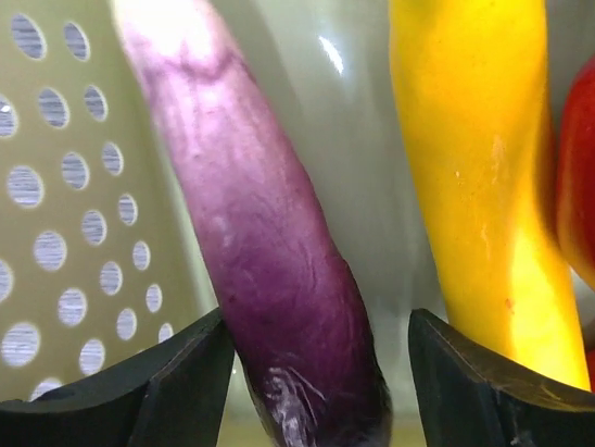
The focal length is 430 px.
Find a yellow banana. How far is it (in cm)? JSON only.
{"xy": [468, 59], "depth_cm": 8.7}
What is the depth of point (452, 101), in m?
0.092
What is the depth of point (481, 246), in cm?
10.3
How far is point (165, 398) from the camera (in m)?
0.087
